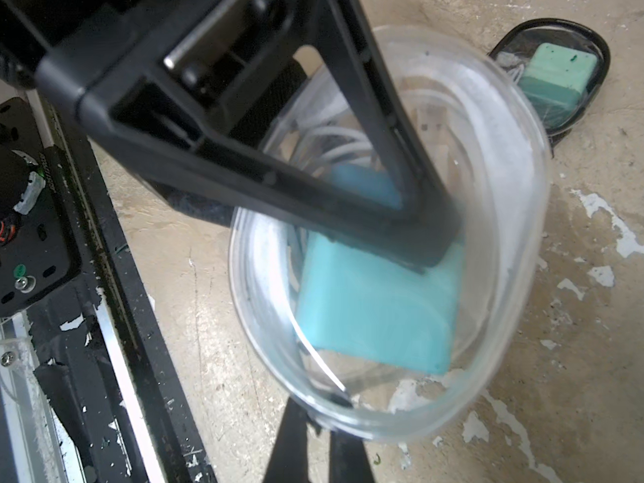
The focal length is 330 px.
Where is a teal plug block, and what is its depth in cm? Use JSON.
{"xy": [375, 314], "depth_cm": 8.2}
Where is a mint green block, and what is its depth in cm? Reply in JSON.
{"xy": [555, 72], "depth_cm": 24.2}
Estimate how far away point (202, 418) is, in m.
0.226
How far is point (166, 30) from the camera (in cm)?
6.1
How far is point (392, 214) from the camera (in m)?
0.081
